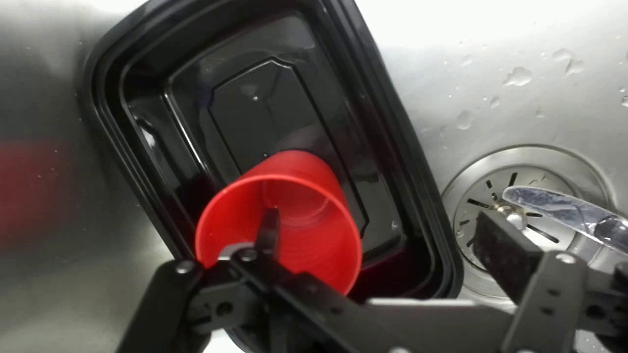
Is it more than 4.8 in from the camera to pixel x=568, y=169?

Yep.

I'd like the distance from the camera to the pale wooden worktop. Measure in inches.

I can't spot any pale wooden worktop.

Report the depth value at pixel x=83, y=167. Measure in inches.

8.4 in.

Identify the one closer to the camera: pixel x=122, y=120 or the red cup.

Pixel x=122, y=120.

